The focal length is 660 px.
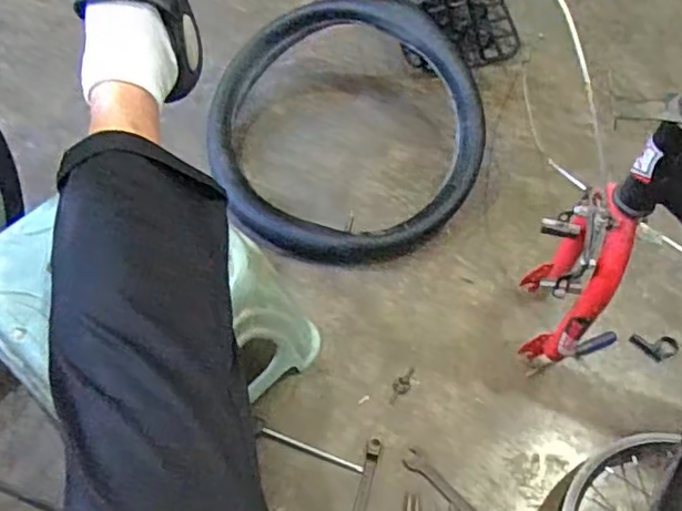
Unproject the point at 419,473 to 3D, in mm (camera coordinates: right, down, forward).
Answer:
(91, 250, 745)

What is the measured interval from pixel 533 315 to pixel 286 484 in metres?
0.373

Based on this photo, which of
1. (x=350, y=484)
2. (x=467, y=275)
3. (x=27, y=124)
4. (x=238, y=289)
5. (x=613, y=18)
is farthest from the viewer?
(x=613, y=18)

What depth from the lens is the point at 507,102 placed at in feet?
3.304

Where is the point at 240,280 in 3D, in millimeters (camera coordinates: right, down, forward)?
(-94, 24, 633)

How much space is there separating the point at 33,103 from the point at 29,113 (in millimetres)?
22

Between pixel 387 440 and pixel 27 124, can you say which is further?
pixel 27 124

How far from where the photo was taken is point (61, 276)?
0.579 meters

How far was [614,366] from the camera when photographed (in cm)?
81.0

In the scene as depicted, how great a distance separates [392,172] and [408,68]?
0.664 ft

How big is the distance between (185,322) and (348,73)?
620mm

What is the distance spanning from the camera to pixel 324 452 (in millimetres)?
764

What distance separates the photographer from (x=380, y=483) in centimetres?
74.3

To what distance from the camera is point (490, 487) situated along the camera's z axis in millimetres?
743

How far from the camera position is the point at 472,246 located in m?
0.903

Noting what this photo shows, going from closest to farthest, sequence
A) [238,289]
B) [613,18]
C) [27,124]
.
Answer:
[238,289]
[27,124]
[613,18]

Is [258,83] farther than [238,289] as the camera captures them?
Yes

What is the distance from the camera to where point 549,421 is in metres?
0.786

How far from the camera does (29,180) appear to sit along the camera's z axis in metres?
0.988

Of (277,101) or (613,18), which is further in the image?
(613,18)

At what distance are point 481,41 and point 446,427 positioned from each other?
57.4 centimetres

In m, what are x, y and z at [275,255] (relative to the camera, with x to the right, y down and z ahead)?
(-0.085, 0.001, 0.886)

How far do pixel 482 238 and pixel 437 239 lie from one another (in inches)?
2.49
